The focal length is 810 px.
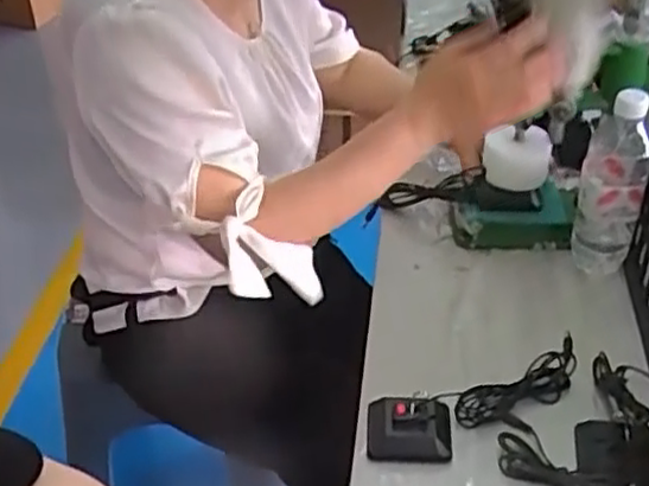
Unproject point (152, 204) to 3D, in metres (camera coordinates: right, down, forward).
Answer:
(-0.171, -0.038, 0.814)

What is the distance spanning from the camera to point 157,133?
0.78 meters

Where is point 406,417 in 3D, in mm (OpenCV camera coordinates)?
(77, 165, 763)

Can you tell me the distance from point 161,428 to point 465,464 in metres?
0.58

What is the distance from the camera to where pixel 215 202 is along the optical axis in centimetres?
80.8

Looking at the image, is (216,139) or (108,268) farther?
(108,268)

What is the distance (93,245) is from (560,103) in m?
0.58

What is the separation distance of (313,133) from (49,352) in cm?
63.5

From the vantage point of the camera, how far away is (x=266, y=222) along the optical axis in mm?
805

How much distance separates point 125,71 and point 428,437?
0.44 metres

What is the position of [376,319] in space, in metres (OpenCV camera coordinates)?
(0.068, 0.099, 1.049)

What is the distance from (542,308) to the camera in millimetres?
1026

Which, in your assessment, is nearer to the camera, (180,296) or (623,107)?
(623,107)

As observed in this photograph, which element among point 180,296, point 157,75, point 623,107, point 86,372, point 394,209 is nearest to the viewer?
point 157,75

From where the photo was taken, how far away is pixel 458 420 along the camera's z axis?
796mm

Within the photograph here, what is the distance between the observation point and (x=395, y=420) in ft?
2.50

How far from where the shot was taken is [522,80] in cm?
81.7

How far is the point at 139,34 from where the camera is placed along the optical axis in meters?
0.71

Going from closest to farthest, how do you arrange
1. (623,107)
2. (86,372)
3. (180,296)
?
1. (623,107)
2. (180,296)
3. (86,372)

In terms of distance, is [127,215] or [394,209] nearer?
[127,215]

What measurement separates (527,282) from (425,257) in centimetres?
14.0

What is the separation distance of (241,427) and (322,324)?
27.3cm

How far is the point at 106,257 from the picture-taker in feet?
3.26
